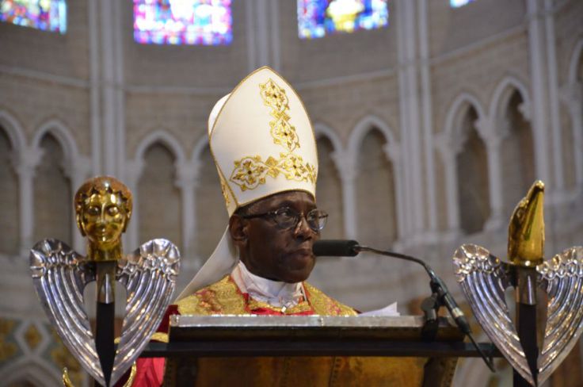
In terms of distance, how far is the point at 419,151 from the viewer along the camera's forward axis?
27.2 m

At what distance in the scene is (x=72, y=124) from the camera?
2774 cm

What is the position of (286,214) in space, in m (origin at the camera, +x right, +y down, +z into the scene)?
(-0.02, 0.08, 8.23)

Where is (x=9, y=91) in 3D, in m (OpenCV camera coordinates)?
(-3.36, -1.21, 26.95)

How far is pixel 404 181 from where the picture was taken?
27.3m

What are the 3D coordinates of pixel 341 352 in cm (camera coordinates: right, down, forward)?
(13, 42, 597)

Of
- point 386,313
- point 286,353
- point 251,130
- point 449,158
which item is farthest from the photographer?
point 449,158

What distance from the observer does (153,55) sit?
2876 cm

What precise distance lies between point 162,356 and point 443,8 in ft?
71.5

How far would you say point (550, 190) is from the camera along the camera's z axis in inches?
951

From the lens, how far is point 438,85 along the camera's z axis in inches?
1071

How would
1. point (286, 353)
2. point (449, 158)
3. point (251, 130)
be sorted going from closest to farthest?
point (286, 353)
point (251, 130)
point (449, 158)

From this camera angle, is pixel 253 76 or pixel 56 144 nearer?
pixel 253 76

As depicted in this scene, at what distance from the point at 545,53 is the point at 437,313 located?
751 inches

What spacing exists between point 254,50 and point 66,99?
101 inches

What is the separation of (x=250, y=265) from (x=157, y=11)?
20.8 m

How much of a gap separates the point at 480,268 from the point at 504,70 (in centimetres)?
1929

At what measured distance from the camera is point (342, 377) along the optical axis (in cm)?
641

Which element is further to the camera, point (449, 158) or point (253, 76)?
point (449, 158)

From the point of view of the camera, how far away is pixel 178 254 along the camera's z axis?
6.26m

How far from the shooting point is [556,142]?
80.3 ft

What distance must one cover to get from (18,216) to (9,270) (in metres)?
1.09

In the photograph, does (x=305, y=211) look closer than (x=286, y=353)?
No
